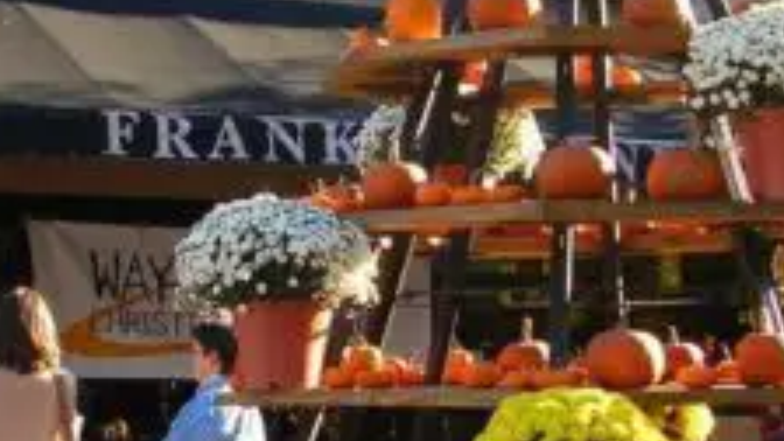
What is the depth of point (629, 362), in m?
6.207
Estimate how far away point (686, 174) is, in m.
6.648
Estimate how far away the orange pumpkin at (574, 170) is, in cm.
644.5
